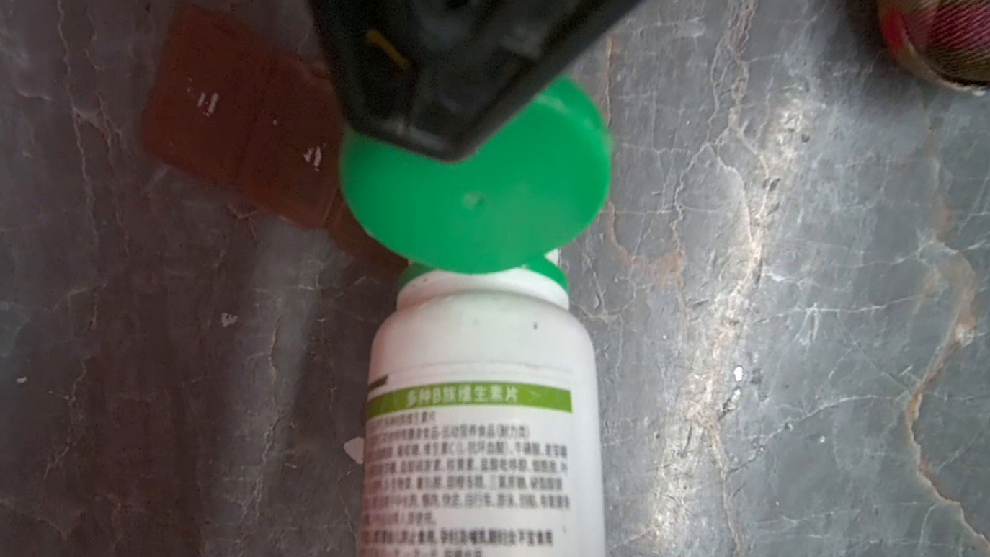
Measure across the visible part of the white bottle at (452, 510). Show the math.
True size ≈ 4.3 cm
Edge pixels: (362, 510), (602, 510)
Size in pixels = 602 - 362 = 240 px
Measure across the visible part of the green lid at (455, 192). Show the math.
True size ≈ 3.9 cm
Edge pixels: (356, 217), (609, 155)
Size in pixels = sqrt((609 - 356)^2 + (217 - 155)^2) = 260 px
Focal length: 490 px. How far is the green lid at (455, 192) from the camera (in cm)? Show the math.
Depth = focal length * true size / size in pixels = 490 * 3.9 / 260 = 7.3 cm
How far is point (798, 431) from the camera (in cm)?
15.8
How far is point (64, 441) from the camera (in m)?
0.174
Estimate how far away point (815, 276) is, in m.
0.151
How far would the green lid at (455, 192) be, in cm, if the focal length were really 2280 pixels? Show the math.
Depth = focal length * true size / size in pixels = 2280 * 3.9 / 260 = 34.2 cm
